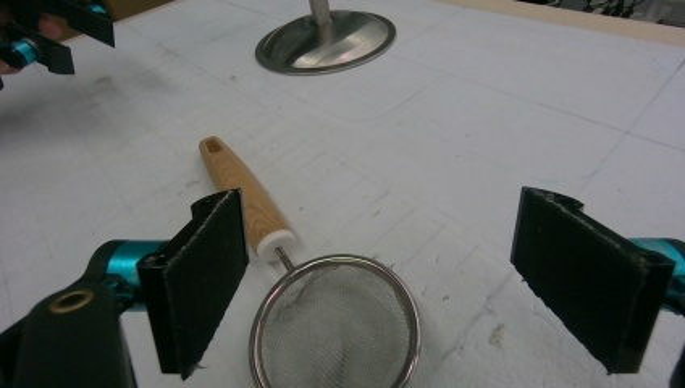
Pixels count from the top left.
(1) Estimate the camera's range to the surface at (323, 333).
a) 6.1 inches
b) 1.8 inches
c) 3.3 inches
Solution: a) 6.1 inches
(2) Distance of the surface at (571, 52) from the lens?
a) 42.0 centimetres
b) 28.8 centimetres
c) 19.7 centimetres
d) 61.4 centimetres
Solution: b) 28.8 centimetres
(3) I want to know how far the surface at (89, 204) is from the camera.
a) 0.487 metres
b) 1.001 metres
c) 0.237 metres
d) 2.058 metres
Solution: c) 0.237 metres
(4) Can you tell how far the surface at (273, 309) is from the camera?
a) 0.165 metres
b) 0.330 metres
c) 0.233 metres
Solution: a) 0.165 metres
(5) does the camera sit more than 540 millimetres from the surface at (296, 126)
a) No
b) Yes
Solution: a) No
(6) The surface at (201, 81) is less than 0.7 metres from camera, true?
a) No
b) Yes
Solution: b) Yes
